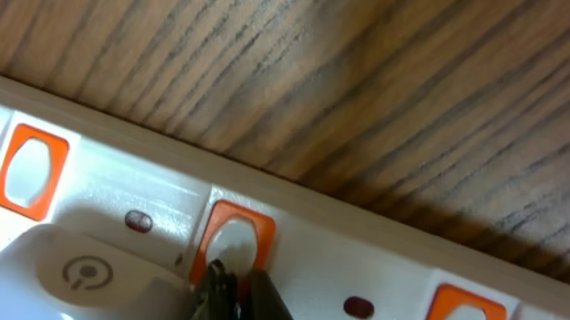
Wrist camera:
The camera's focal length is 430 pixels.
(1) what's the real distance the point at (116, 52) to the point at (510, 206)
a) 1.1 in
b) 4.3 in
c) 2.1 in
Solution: b)
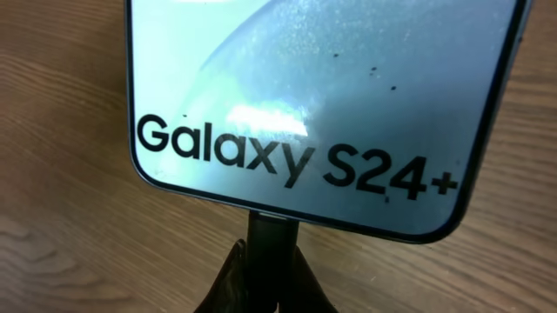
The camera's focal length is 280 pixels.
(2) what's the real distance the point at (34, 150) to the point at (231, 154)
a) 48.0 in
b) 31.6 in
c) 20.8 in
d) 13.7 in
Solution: d)
